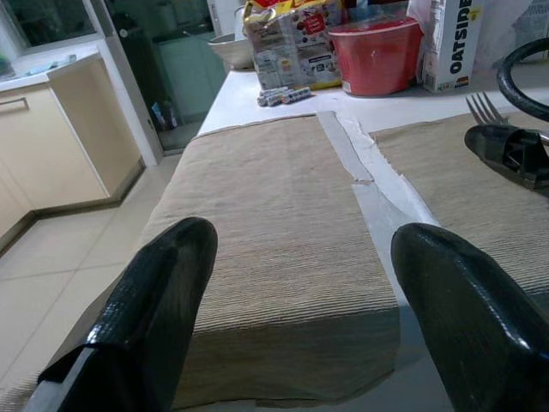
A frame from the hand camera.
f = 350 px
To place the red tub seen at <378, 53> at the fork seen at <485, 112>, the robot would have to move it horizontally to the right in the image.
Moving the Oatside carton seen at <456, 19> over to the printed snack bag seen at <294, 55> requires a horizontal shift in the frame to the left.
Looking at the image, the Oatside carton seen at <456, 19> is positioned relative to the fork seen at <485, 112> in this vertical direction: up.
